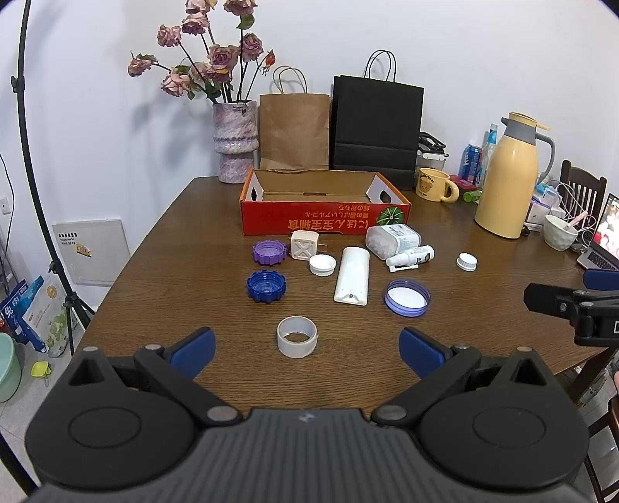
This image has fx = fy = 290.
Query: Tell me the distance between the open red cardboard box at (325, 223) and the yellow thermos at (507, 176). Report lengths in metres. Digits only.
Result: 0.461
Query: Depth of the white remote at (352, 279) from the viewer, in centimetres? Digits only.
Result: 41.9
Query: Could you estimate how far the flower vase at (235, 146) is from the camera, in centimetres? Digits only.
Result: 73.6
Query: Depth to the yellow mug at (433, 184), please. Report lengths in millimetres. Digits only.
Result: 755
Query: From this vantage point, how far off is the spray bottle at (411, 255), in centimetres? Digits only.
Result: 46.7
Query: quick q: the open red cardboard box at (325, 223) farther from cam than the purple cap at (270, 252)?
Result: yes
